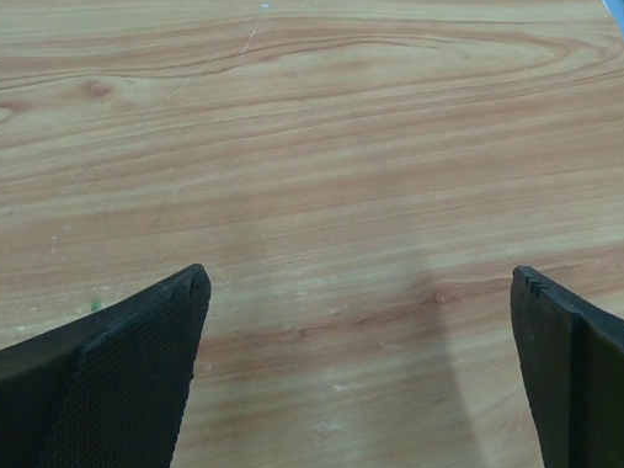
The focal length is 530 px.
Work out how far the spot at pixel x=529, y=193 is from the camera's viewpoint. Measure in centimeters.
About 22.2 centimeters.

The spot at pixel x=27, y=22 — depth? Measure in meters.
About 0.231 meters.

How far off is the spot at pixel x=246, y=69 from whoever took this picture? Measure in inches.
About 9.1 inches.

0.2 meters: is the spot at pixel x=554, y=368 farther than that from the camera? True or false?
False.

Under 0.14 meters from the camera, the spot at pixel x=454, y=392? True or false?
False.

